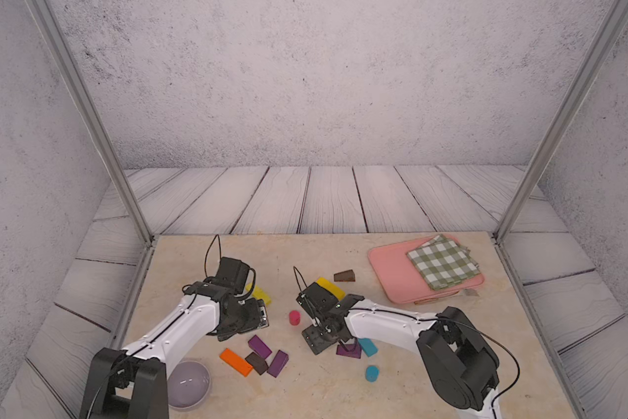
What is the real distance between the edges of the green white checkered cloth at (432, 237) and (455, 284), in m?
0.177
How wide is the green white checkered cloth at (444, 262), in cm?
18.1
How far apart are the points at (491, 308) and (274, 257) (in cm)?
65.3
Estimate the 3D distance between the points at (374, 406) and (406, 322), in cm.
36.2
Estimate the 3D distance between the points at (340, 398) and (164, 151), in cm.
80.6
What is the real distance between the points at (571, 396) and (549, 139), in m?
0.663
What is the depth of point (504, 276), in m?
1.127
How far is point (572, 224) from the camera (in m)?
0.945
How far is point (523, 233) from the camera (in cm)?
115.8
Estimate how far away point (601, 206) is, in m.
0.853
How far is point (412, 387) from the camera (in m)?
0.905
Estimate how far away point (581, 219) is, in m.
0.920
